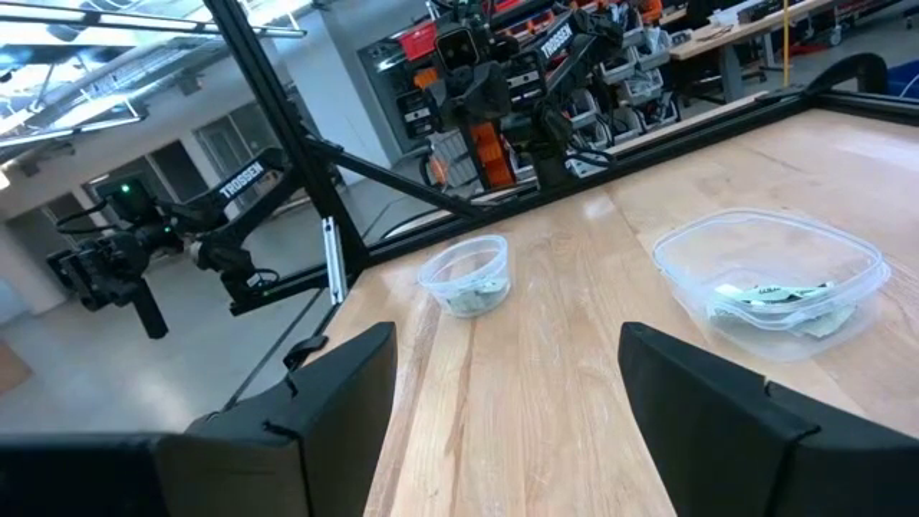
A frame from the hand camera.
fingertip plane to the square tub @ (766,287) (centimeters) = 22.2
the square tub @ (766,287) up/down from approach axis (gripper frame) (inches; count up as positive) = -3.3
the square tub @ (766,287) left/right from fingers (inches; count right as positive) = 8.5
